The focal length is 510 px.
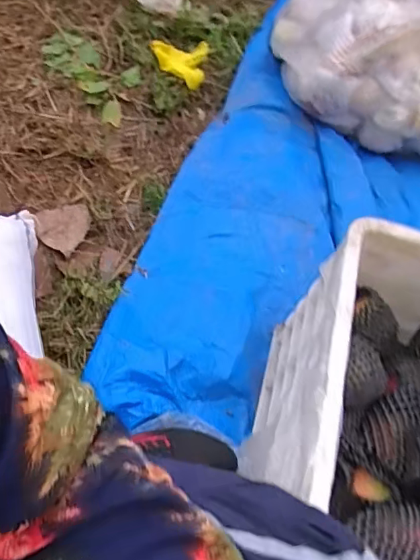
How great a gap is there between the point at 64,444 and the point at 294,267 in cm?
67.0

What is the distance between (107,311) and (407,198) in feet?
2.021

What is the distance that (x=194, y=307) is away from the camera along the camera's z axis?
2.630ft

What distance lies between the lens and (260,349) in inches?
31.27

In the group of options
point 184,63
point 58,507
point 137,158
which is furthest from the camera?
point 184,63

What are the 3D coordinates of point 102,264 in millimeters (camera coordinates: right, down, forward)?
(-182, -27, 833)

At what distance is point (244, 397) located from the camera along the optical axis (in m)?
0.757

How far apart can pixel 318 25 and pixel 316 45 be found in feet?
0.142

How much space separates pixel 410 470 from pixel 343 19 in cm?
80.6

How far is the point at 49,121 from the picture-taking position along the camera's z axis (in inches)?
36.60

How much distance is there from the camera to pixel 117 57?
1.078 meters

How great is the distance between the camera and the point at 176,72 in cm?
109.0

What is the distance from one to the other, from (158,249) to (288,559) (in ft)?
1.968

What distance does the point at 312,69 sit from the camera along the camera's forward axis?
96.3 cm

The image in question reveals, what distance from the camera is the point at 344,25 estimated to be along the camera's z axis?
96.8 cm

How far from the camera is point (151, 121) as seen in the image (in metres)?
1.028

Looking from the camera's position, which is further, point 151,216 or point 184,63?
point 184,63

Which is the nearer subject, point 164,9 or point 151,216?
point 151,216

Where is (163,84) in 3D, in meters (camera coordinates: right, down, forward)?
(-0.103, -0.417, 1.059)

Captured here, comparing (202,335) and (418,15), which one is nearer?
(202,335)

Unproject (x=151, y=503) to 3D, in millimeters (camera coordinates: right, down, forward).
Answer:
(-30, 109, 250)

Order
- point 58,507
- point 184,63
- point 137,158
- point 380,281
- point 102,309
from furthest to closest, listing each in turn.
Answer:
point 184,63
point 137,158
point 102,309
point 380,281
point 58,507

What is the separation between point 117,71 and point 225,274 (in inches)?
20.76
